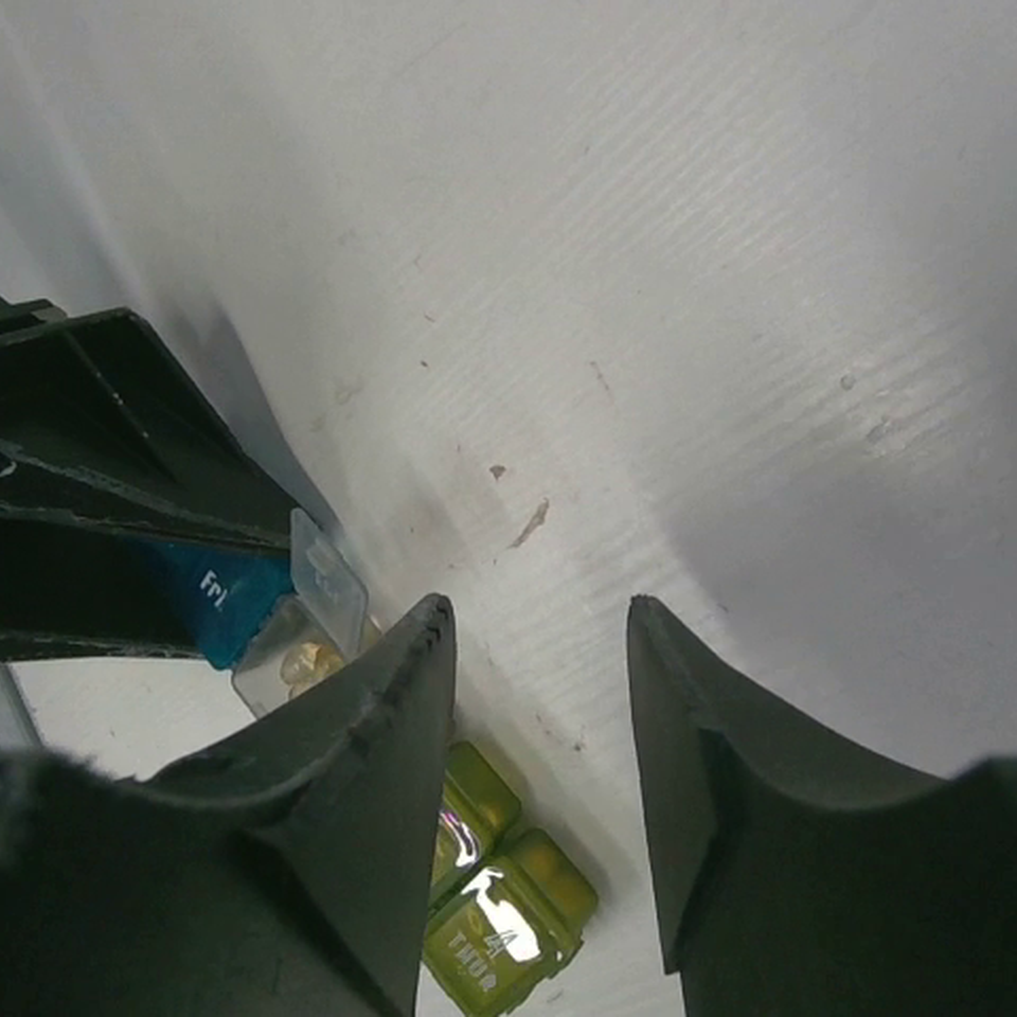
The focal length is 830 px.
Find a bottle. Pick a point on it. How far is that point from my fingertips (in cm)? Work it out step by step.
Where the fingertips would meet: at (542, 612), depth ≈ 14.9 cm
Bottle: at (511, 926), depth ≈ 19.5 cm
Ahead = object depth − fingertip depth = 19.5 − 14.9 = 4.6 cm
Right of the fingertips ≈ -0.8 cm
Down from the fingertips ≈ 8.0 cm
Total distance = √(ahead² + right² + down²) = √(4.6² + (-0.8)² + 8.0²) = 9.3 cm
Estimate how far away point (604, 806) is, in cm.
20.7
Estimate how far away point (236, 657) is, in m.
0.231
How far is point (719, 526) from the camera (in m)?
0.186
